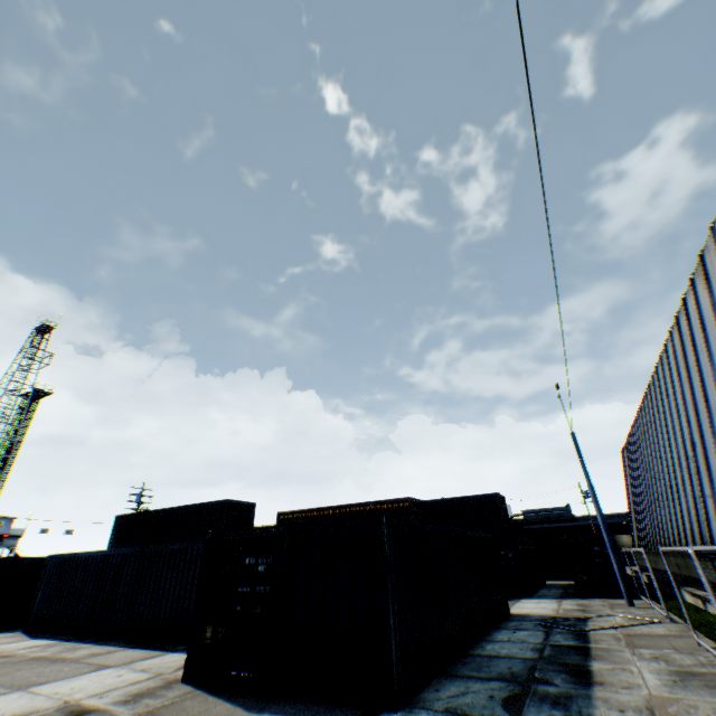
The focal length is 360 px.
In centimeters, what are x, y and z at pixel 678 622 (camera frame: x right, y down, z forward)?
(1060, 875, 1184)

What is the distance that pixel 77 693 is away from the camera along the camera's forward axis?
7.46 meters

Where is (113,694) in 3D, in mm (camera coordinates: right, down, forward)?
(-4982, 6852, 7297)

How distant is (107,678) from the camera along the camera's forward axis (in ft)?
27.5

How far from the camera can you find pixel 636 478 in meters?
30.3

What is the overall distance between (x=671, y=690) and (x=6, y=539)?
2402 inches

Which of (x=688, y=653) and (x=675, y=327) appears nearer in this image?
(x=688, y=653)

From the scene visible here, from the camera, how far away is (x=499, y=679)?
23.6 feet

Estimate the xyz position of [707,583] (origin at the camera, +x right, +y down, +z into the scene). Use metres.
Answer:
(6.68, 4.31, 6.84)

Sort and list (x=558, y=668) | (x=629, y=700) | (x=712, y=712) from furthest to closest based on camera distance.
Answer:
(x=558, y=668) → (x=629, y=700) → (x=712, y=712)

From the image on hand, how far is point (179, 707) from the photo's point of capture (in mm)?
6453

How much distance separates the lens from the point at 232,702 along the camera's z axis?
21.7 feet

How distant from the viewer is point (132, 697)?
706 centimetres

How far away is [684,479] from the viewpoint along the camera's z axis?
16.9 meters

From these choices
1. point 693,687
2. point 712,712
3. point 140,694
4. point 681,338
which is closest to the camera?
point 712,712

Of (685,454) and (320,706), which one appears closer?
(320,706)

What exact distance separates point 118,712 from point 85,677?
3.38 meters

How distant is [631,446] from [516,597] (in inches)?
771

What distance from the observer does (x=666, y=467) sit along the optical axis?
1977cm

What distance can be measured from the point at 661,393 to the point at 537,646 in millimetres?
16866

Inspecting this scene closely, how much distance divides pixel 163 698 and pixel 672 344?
22604mm

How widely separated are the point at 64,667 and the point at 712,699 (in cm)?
1432
